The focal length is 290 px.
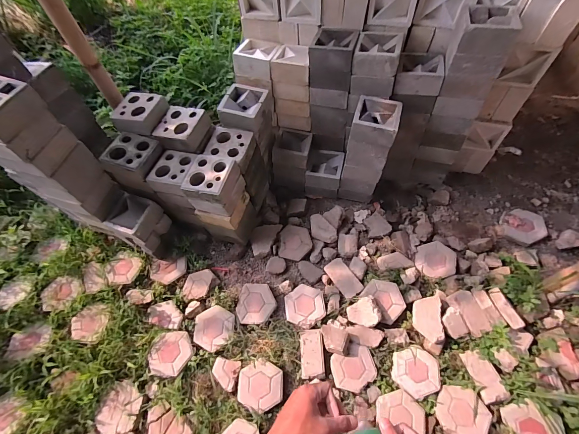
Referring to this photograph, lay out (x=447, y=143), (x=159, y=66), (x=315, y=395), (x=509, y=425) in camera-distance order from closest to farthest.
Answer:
1. (x=315, y=395)
2. (x=509, y=425)
3. (x=447, y=143)
4. (x=159, y=66)

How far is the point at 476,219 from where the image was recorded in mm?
1722

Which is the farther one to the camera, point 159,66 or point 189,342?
point 159,66

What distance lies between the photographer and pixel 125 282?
1568 millimetres

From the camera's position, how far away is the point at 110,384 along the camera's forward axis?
1301 mm

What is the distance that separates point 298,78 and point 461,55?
2.264 feet

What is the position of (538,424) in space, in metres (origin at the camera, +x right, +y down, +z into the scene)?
(0.995, 0.830, 1.177)

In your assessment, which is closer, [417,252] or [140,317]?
[140,317]

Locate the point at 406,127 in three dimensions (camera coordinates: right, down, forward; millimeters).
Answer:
(598, -454, 1502)

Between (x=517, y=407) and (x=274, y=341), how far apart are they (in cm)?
104.9

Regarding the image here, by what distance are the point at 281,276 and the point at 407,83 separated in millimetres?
1110

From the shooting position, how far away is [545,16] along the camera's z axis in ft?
3.657

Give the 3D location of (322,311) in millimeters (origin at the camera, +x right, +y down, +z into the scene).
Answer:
(161, 466, 1457)

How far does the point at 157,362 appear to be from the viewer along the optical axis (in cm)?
136.1

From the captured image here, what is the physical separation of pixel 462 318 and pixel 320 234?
2.631 feet

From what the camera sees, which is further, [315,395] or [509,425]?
[509,425]

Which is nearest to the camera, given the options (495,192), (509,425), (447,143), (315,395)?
(315,395)

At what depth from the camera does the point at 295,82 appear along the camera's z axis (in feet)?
4.772

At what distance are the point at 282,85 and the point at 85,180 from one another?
1.016m

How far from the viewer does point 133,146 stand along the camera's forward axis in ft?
4.457

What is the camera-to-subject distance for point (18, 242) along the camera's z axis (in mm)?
1612

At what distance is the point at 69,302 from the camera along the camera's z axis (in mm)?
1488

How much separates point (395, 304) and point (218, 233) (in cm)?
96.9
